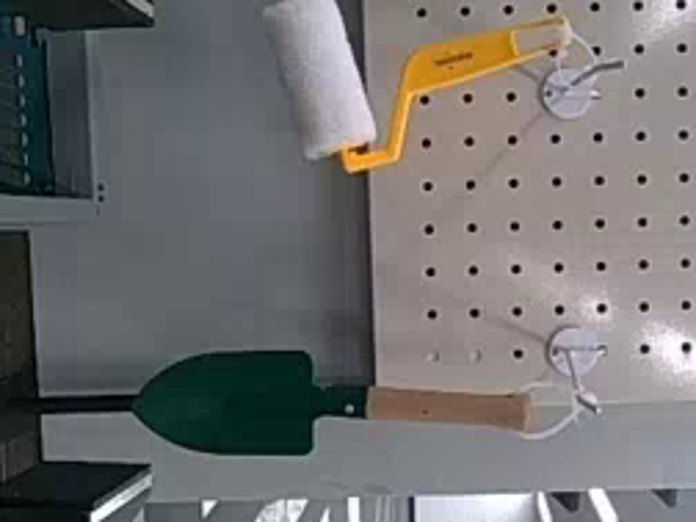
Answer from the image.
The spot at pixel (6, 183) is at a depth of 28.0 centimetres.
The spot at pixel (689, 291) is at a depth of 37.4 centimetres.
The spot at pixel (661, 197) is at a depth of 37.3 centimetres.
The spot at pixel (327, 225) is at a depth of 44.3 centimetres.
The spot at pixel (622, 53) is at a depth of 37.1 centimetres.
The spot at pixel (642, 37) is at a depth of 36.8 centimetres.
